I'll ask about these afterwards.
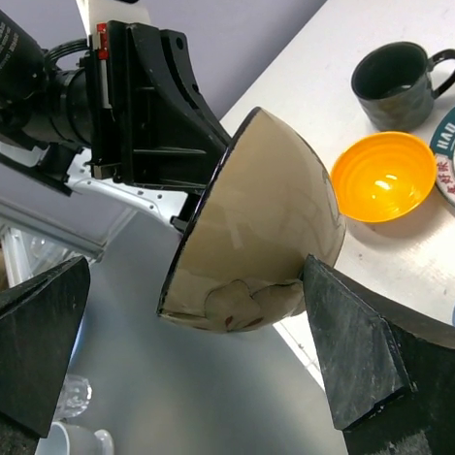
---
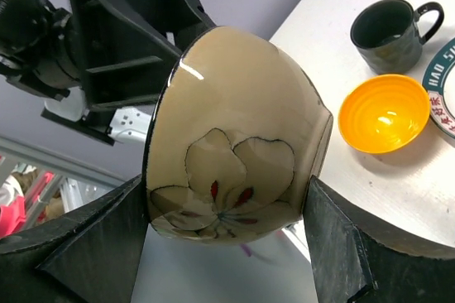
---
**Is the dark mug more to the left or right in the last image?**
Right.

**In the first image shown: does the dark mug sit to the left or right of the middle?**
Right.

